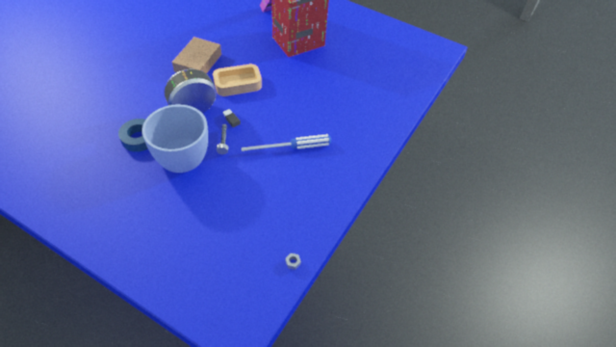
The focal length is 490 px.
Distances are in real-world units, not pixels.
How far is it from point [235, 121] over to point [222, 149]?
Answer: 0.068 meters.
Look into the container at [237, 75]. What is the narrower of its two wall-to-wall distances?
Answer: 0.037 meters.
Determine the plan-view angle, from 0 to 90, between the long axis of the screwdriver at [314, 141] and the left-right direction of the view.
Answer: 11 deg.
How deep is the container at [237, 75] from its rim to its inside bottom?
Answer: 0.014 meters.
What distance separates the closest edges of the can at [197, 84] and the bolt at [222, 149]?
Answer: 0.046 meters.
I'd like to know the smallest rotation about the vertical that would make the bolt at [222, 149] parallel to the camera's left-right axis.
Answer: 87 deg.
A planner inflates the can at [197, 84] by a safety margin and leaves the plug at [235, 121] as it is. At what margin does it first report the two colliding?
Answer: 0.023 meters.
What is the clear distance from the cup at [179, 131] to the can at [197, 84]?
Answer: 0.025 meters.
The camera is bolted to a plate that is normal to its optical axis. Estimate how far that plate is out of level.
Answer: 38 deg.
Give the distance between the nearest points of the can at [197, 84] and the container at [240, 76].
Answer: 0.019 meters.
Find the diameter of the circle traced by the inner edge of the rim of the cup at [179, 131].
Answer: 0.092 meters.
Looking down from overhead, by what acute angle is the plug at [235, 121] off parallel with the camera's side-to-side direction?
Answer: 54 deg.
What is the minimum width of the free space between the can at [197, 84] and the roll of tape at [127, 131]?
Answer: 0.038 meters.
